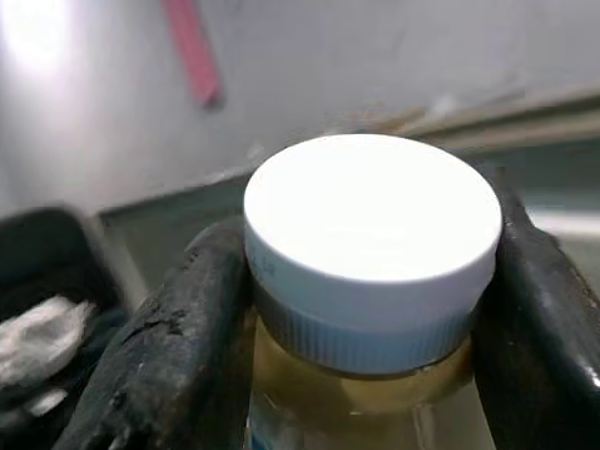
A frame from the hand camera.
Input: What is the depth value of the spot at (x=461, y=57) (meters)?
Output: The spot at (x=461, y=57) has a depth from the camera of 0.869 m.
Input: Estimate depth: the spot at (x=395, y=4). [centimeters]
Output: In this image, the depth of the spot at (x=395, y=4) is roughly 90.5 cm.
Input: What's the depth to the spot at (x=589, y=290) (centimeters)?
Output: From the lens, the spot at (x=589, y=290) is about 6.5 cm away.
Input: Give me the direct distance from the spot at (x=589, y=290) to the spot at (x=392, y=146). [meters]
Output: A straight line from the spot at (x=589, y=290) to the spot at (x=392, y=146) would be 0.039 m long.
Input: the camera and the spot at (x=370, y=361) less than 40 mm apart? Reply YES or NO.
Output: NO.
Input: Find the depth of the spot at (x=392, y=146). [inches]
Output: In camera coordinates, the spot at (x=392, y=146) has a depth of 3.4 in.
